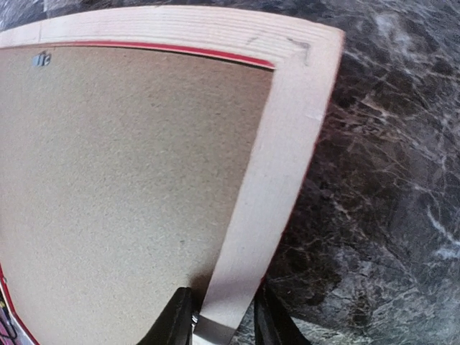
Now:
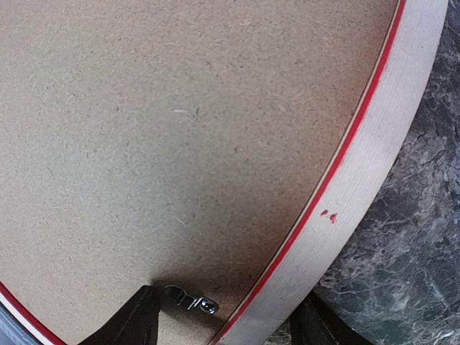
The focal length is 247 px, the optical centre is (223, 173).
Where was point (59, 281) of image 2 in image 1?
out of view
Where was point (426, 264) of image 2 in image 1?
out of view
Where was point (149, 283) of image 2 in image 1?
on the gripper
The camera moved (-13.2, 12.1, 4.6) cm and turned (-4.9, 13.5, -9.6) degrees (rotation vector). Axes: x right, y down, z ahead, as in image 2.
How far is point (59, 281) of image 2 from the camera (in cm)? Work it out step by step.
Same point in image 1: out of view, so can't triangulate
Estimated depth ≈ 10.7 cm
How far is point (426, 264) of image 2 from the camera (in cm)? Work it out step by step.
Same point in image 1: out of view, so can't triangulate
Estimated depth ≈ 8.1 cm
